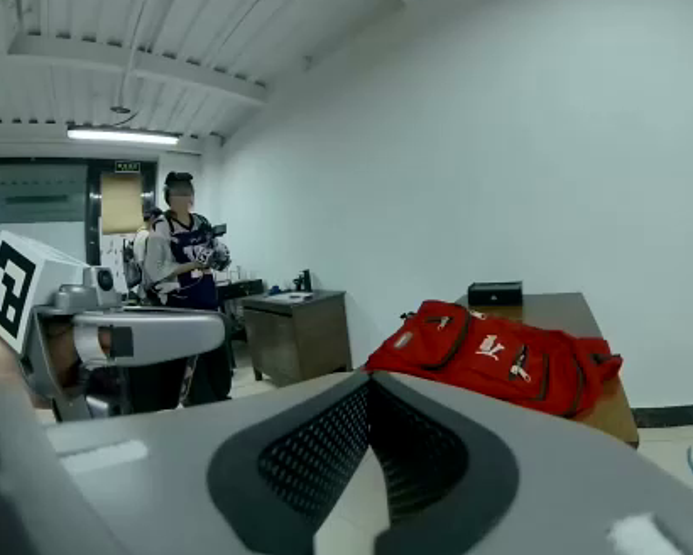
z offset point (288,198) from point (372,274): 0.63 m
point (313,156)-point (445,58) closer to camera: point (445,58)
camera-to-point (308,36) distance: 1.77 m
